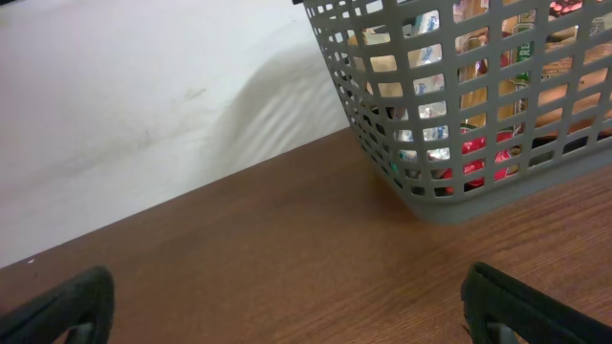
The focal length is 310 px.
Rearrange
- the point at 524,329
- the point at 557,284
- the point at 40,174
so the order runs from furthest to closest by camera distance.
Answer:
the point at 40,174, the point at 557,284, the point at 524,329

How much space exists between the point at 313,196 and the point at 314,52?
283mm

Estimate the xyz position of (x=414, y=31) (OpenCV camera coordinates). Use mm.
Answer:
(77, -102, 221)

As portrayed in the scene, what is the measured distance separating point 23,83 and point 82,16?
0.144 metres

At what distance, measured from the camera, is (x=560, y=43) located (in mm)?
239

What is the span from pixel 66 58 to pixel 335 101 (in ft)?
1.520

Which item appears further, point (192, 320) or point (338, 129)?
point (338, 129)

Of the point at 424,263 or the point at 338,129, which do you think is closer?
the point at 424,263

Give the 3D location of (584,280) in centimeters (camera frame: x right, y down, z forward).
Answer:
(22.0, 8.5, 24.3)

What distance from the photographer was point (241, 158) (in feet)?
2.052

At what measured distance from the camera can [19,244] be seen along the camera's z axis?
58.0cm

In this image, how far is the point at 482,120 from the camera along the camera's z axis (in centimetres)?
27.0

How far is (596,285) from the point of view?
0.237 metres

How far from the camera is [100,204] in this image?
0.591 meters

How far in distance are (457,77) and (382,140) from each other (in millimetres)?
104

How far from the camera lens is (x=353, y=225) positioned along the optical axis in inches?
15.08

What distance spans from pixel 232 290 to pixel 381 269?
168 millimetres

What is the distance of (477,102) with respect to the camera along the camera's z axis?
256mm

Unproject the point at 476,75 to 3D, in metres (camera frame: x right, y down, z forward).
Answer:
(0.135, -0.077, 0.244)

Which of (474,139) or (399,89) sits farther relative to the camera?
(474,139)

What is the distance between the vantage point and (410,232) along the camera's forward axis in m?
0.344

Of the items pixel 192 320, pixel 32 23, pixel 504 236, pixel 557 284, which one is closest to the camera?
pixel 557 284

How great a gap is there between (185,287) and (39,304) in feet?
1.142
